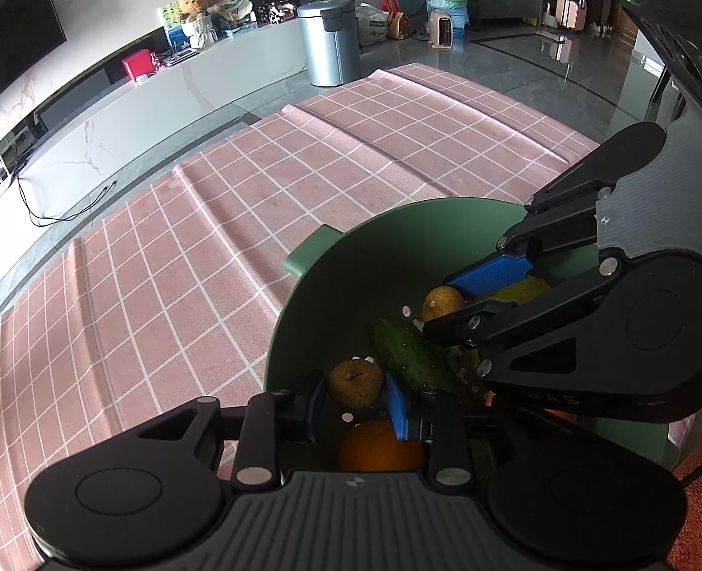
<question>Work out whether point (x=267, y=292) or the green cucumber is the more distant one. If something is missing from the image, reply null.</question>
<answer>point (x=267, y=292)</answer>
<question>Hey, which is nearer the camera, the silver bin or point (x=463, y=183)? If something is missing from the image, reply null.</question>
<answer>point (x=463, y=183)</answer>
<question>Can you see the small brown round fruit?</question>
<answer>yep</answer>
